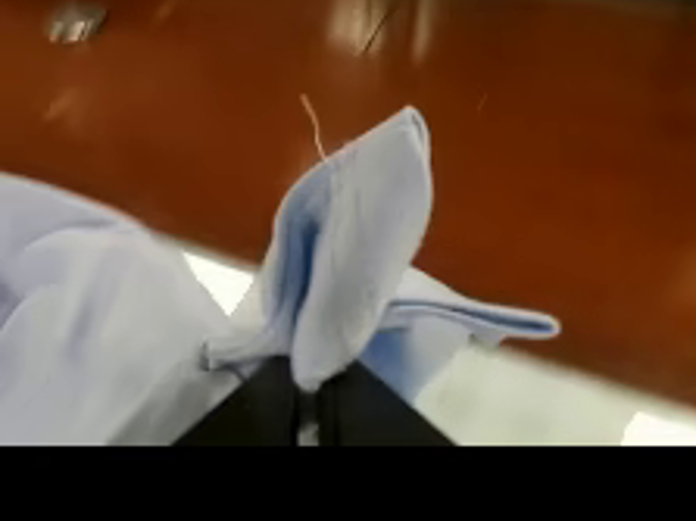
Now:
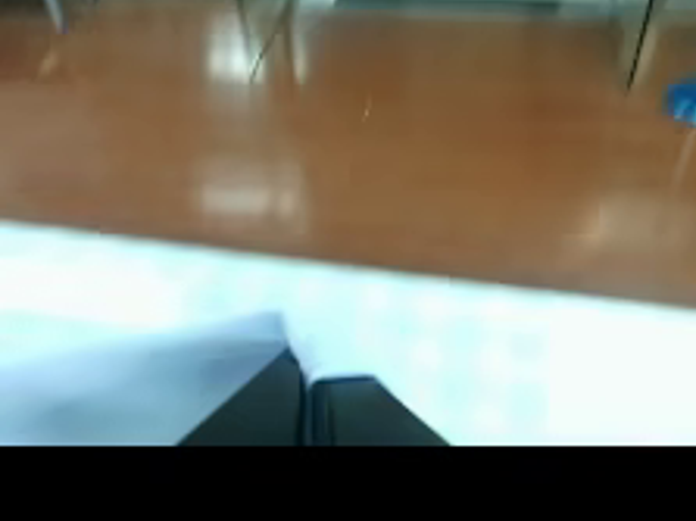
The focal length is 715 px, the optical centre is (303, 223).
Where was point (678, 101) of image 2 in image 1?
out of view
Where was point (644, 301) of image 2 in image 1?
out of view
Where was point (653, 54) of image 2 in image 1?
out of view
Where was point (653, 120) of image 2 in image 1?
out of view
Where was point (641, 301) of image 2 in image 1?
out of view
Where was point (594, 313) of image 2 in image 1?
out of view
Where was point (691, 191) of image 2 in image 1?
out of view
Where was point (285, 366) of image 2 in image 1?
on the gripper
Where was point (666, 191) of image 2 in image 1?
out of view
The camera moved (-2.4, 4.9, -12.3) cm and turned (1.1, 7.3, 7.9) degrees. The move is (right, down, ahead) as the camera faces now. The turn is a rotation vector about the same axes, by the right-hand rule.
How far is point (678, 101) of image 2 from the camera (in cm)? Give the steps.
Same point in image 1: out of view, so can't triangulate
Estimated depth ≈ 114.1 cm
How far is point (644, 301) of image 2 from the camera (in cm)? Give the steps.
Same point in image 1: out of view, so can't triangulate
Estimated depth ≈ 87.3 cm
